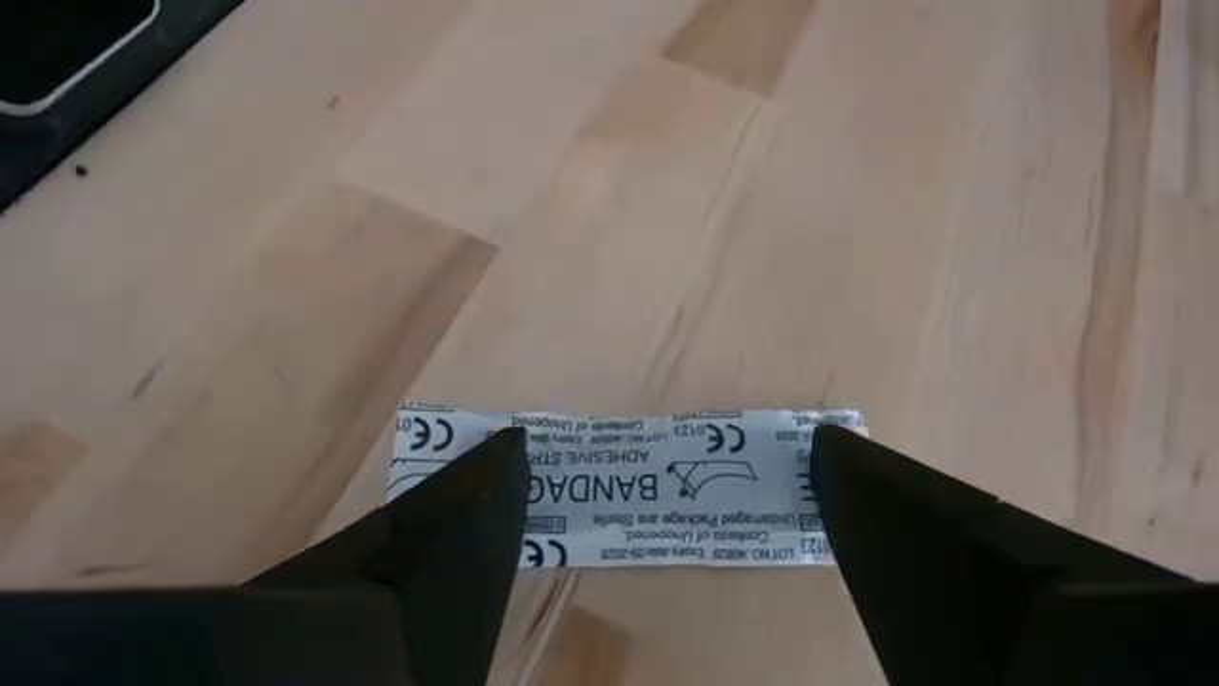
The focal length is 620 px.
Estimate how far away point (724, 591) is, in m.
0.098
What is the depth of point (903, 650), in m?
0.079
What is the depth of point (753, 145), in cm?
13.4
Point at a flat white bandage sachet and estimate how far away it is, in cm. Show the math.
Location: (629, 490)
Endpoints: (626, 566), (628, 417)
Apparent size = sqrt((628 - 626)**2 + (566 - 417)**2) = 149 px
Real size ~ 2.4 cm
Distance = focal length * real size / apparent size = 620 * 2.4 / 149 = 10.0 cm
